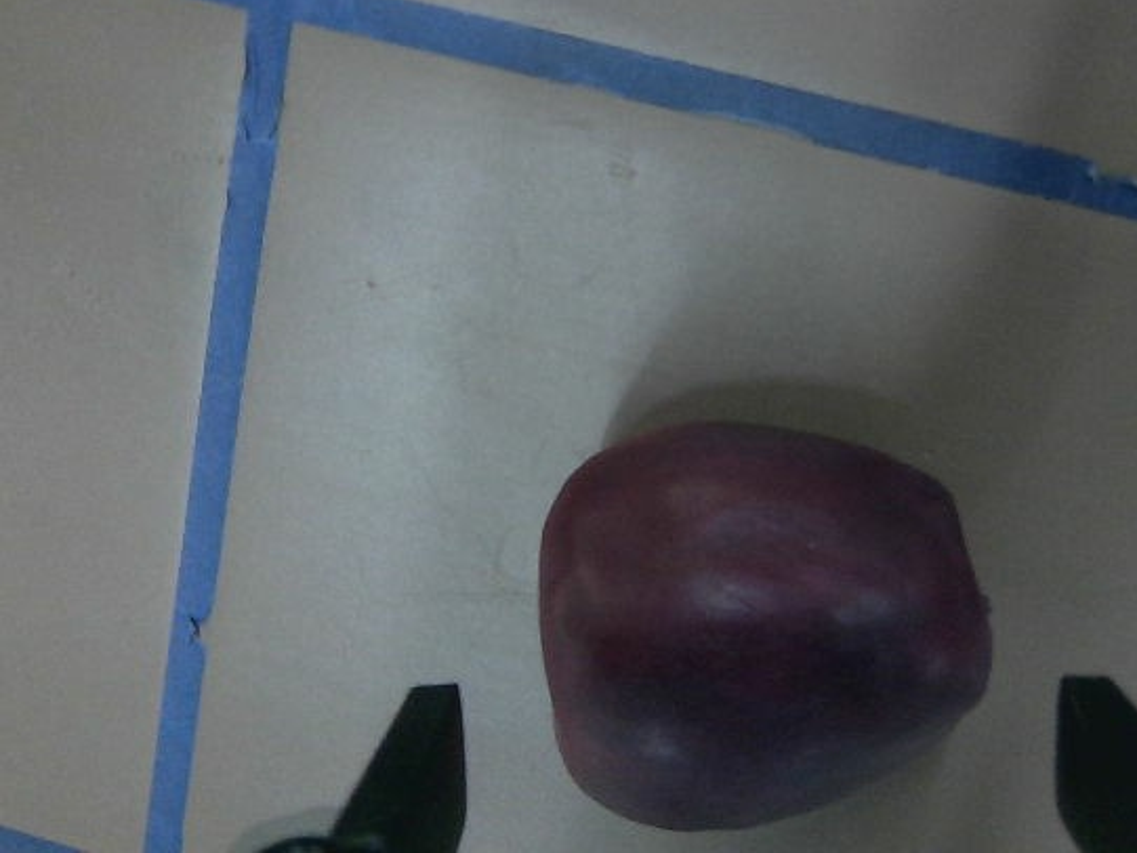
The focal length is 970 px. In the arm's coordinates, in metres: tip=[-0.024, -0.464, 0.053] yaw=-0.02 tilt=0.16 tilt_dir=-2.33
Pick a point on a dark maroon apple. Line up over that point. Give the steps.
Dark maroon apple: pixel (763, 606)
Going straight down, the gripper lands at: (755, 670)
Error right in the picture ≈ 0.002 m
Error up in the picture ≈ 0.011 m
Picture right, in the arm's axes = (cos(yaw), sin(yaw)) = (cos(-0.02), sin(-0.02)) = (1.000, -0.020)
Picture up, in the arm's axes = (-sin(yaw), cos(yaw)) = (0.020, 1.000)
Move = error right · picture right + error up · picture up = 0.002 · (1.000, -0.020) + 0.011 · (0.020, 1.000) = (0.002, 0.011) m
New position = tip + move = (-0.024, -0.464) + (0.002, 0.011) = (-0.022, -0.453) m
Distance to move = √(0.002² + 0.011²) = 0.011 m
Lined up to begin with (within 0.02 m)? 0.011 < 0.02, so yes
